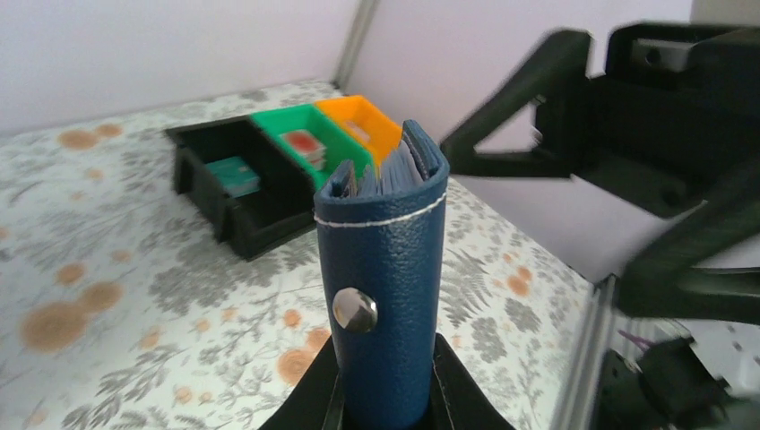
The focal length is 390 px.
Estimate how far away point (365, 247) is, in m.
0.051
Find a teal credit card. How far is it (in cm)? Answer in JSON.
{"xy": [238, 178], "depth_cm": 52.7}
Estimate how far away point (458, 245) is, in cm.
64.3
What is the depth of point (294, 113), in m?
0.601
